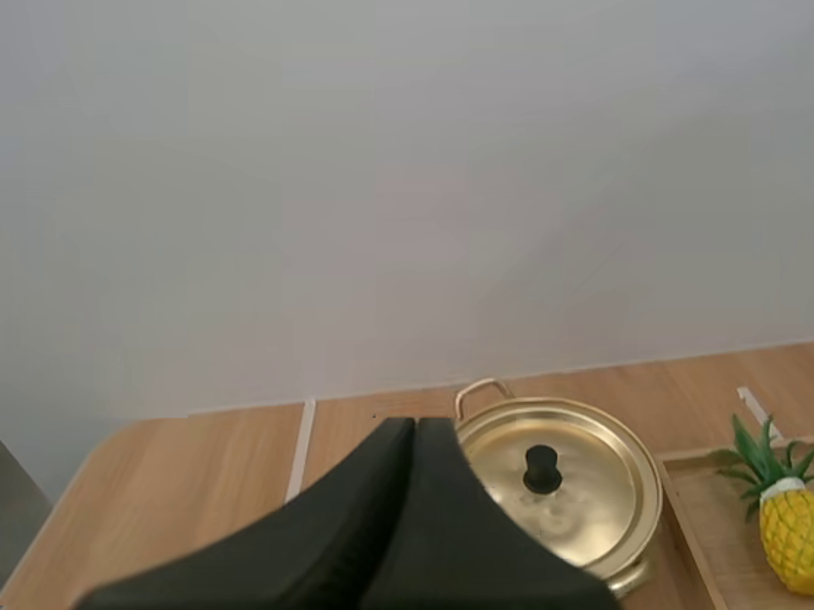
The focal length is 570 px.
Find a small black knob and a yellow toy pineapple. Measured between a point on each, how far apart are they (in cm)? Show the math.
Small black knob: pixel (543, 477), depth ≈ 40.3 cm
Yellow toy pineapple: pixel (810, 543), depth ≈ 37.3 cm
Gap in the image plane ≈ 17.6 cm
Depth gap = 40.3 - 37.3 = 3.0 cm
Straight-line distance = sqrt(gap in the image plane^2 + depth gap^2) = sqrt(17.6^2 + 3.0^2) = 17.9 cm
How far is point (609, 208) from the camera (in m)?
0.530
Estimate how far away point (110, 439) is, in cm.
59.3
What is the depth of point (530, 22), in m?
0.437
